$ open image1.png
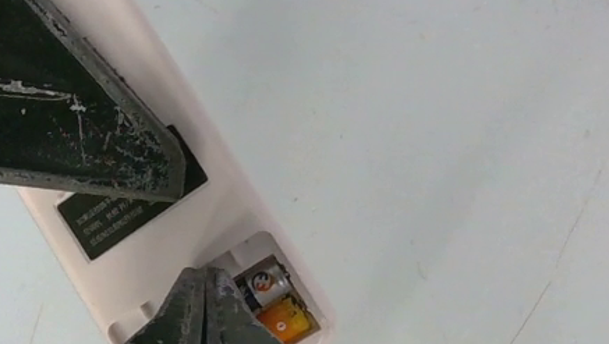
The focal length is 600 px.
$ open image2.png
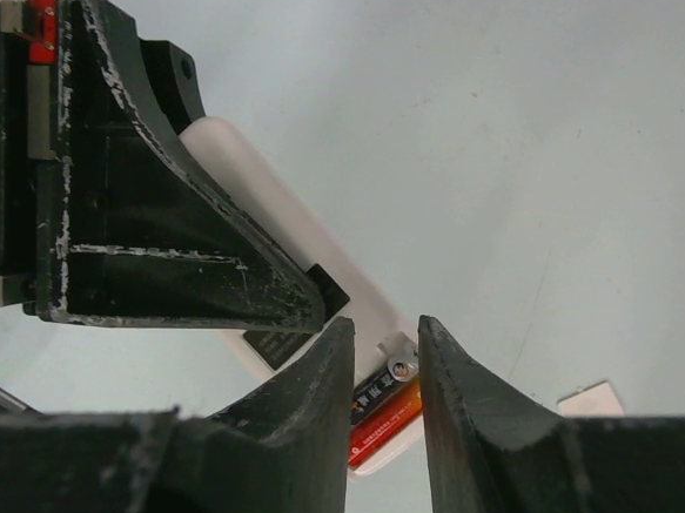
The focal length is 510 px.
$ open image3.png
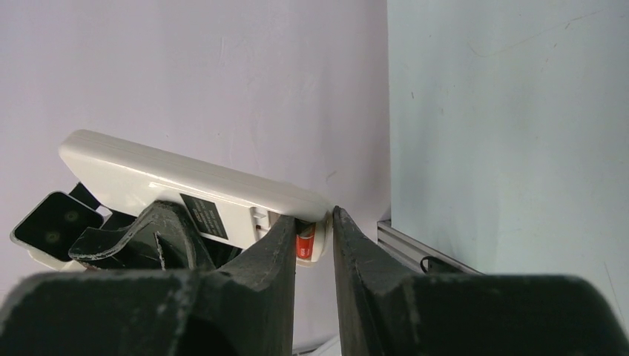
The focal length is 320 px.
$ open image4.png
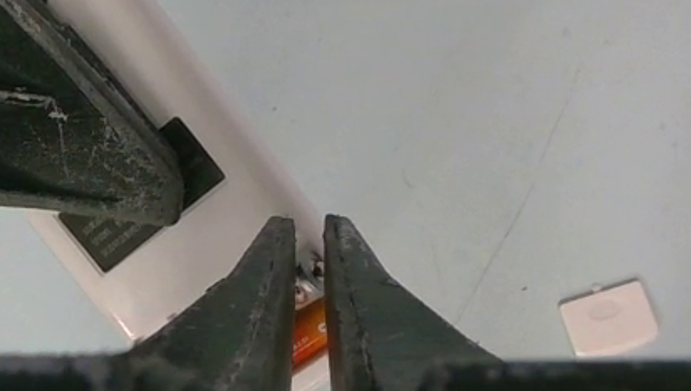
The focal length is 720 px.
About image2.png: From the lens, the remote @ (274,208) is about 6.7in away.
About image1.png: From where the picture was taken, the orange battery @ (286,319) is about 5.7in away.
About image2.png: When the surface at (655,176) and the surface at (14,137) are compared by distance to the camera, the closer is the surface at (14,137).
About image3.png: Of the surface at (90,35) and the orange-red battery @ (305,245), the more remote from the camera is the surface at (90,35).
